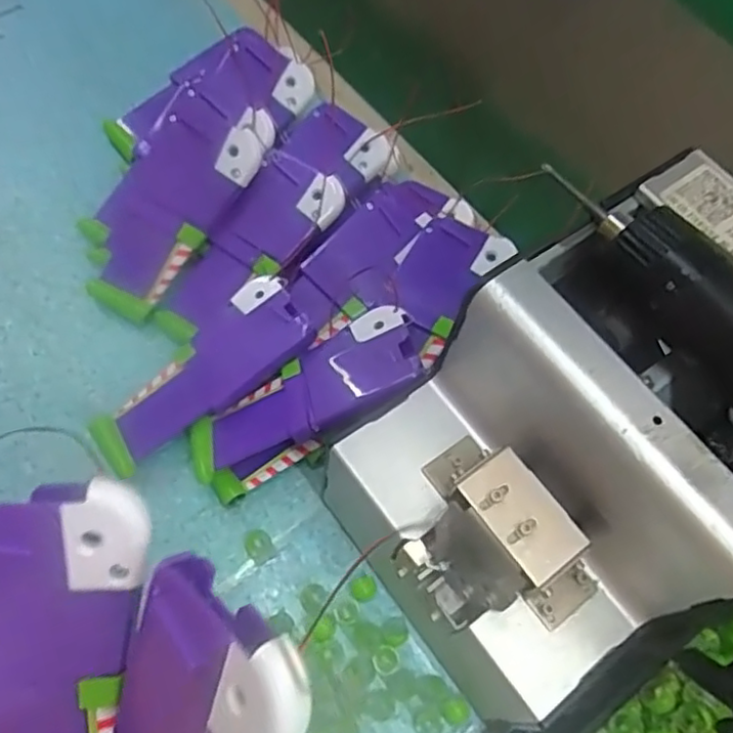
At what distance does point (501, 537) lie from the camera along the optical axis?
0.757 ft

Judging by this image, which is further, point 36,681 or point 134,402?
point 134,402

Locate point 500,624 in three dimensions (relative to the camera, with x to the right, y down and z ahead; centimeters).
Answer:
(4.8, 9.3, 24.1)

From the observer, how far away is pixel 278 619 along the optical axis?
0.988 ft

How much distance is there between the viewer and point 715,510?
0.20 metres

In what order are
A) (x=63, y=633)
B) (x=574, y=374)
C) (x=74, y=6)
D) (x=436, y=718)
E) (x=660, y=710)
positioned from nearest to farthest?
(x=63, y=633) → (x=574, y=374) → (x=660, y=710) → (x=436, y=718) → (x=74, y=6)

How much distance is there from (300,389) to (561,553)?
5.75 inches

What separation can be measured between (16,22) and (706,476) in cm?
52.3

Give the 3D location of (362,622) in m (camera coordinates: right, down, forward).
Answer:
(-0.002, 0.116, 0.304)

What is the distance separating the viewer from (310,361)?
32.9cm

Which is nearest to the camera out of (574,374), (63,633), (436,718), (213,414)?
(63,633)

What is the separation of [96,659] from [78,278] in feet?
0.79

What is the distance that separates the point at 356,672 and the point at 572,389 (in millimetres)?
166

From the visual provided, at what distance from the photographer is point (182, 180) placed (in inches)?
14.17

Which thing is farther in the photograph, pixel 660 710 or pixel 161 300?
pixel 161 300

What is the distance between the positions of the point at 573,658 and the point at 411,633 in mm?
89

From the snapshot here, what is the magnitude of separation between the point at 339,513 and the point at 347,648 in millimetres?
62

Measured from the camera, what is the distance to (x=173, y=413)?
331 mm

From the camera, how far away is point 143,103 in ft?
1.42

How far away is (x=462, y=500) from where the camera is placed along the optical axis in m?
0.24

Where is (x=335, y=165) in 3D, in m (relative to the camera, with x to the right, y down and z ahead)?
(-0.018, -0.115, 0.383)

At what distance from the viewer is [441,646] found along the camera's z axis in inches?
12.18

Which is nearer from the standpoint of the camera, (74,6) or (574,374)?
(574,374)
